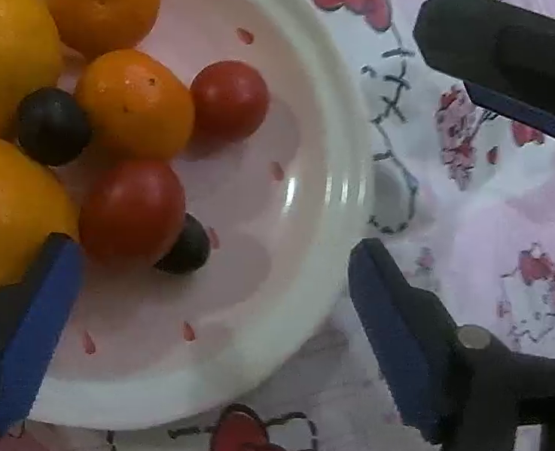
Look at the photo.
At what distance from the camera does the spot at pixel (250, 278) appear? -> 17.6 centimeters
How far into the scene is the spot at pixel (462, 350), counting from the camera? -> 8.1 centimeters
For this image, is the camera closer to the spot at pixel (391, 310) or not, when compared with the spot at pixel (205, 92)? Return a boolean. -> true
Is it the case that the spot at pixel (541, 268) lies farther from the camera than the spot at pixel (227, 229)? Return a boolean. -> true
